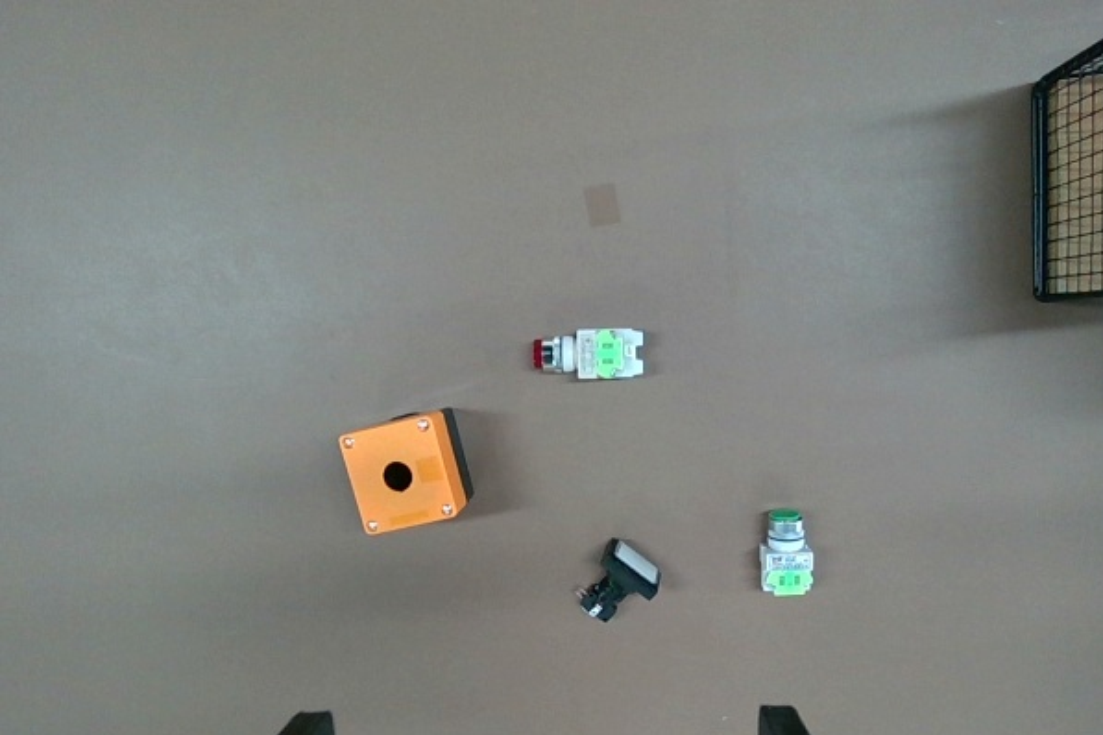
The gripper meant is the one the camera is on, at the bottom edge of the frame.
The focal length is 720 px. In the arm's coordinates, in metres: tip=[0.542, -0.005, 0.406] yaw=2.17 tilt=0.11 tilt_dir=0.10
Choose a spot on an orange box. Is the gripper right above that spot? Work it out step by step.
Orange box: pixel (403, 462)
Where the gripper would land: (612, 433)
Error right in the image ≈ -0.147 m
Error up in the image ≈ -0.010 m
Image right, in the arm's axes = (cos(yaw), sin(yaw)) = (cos(2.17), sin(2.17)) = (-0.564, 0.826)
Image up, in the arm's axes = (-sin(yaw), cos(yaw)) = (-0.826, -0.564)
Move = error right · image right + error up · image up = -0.147 · (-0.564, 0.826) + (-0.010) · (-0.826, -0.564) = (0.091, -0.116) m
Goal = tip + move = (0.542, -0.005) + (0.091, -0.116) = (0.633, -0.121) m
Length of the move = √(0.091² + (-0.116)²) = 0.147 m
Lined up (within 0.02 m)? 0.147 ≥ 0.02, so no
